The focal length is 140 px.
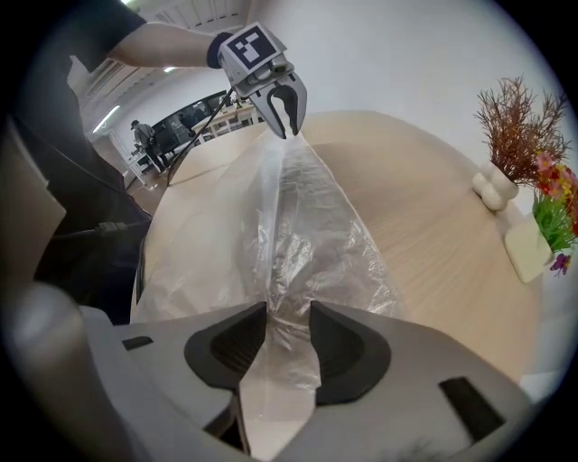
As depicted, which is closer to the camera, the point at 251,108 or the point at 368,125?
the point at 368,125

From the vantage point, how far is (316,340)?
85 mm

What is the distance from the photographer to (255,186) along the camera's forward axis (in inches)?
7.62

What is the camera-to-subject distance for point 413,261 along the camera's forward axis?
0.358 feet

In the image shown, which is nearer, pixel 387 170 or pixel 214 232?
pixel 214 232

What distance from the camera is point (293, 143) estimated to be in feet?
0.947

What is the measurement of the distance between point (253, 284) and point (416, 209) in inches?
8.71

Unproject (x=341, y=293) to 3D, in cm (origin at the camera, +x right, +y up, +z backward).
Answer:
(4.7, -5.8, -11.6)

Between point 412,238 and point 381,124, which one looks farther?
point 381,124

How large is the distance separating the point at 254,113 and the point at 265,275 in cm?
200.3

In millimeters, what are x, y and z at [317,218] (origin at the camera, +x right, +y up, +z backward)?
(31, 15, -155)

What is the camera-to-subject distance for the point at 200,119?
2.938 metres

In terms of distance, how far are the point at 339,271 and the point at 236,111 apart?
6.532ft

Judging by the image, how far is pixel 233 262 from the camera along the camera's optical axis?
13.6 centimetres

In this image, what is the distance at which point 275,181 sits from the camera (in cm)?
18.7

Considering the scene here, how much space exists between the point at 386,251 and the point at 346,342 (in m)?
0.100

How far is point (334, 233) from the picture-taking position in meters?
0.140
